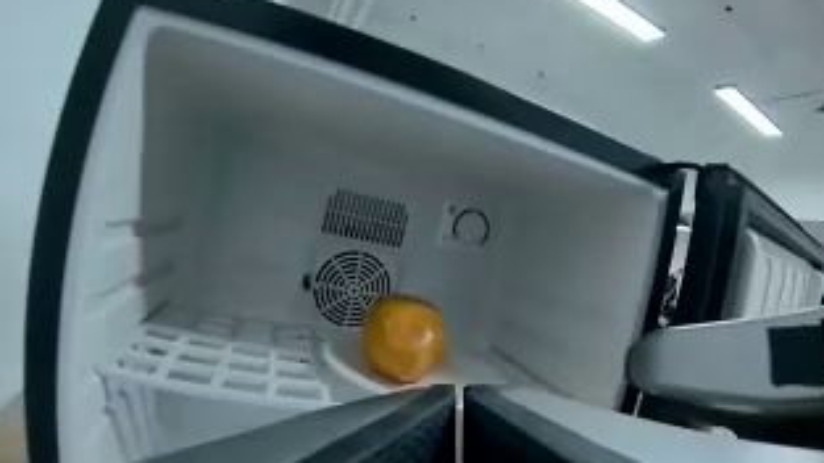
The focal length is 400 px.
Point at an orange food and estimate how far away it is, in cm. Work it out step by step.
Pixel: (406, 338)
Edges: (359, 339), (446, 339)
Apparent span = 446 - 359 = 87 px
True span ≈ 6.3 cm
Depth = focal length * true span / apparent span = 400 * 6.3 / 87 = 29.0 cm
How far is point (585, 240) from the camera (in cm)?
34.1
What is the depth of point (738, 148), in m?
4.390
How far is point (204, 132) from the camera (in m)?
0.309
